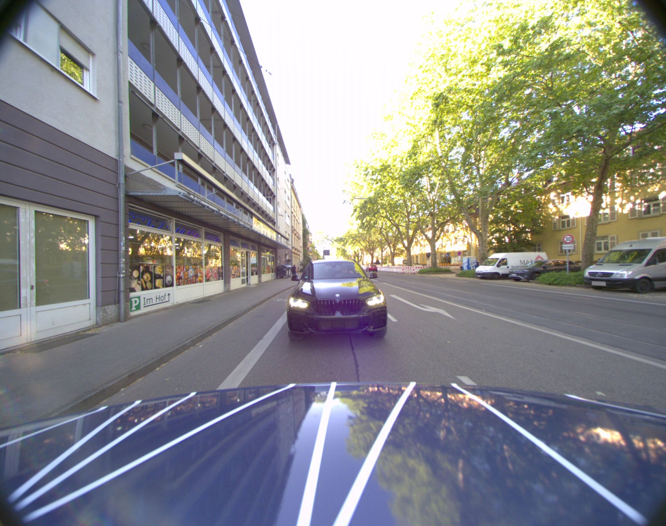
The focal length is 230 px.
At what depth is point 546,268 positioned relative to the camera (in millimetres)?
17149

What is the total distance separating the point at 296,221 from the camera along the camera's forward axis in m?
44.3

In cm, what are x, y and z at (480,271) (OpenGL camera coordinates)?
(1311, -52, -2101)

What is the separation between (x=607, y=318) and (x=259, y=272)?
58.4ft

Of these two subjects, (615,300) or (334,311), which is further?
(615,300)

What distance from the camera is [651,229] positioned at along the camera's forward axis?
20.0 meters

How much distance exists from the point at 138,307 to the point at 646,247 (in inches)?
823

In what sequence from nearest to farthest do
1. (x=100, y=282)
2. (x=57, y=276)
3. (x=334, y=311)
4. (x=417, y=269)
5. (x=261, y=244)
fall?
(x=334, y=311) → (x=57, y=276) → (x=100, y=282) → (x=261, y=244) → (x=417, y=269)

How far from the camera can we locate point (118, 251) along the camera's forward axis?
18.2ft

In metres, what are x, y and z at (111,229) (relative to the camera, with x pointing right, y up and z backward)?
(-5.22, 0.85, -5.49)

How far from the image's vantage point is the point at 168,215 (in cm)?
753

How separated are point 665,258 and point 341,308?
1678cm

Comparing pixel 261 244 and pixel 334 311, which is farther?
pixel 261 244

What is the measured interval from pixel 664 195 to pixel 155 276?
35145mm

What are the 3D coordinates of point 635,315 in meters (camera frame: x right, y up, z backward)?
(8.60, -1.42, -6.68)

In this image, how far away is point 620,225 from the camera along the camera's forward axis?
868 inches

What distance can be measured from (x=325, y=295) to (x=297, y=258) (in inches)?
1579

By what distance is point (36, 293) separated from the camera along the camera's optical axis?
13.7ft

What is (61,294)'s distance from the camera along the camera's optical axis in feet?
15.0

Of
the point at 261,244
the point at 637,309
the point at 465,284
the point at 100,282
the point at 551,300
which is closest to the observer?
the point at 100,282

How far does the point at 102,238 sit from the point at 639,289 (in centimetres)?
2011

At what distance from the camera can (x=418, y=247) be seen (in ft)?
223

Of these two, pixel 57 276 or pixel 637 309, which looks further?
pixel 637 309
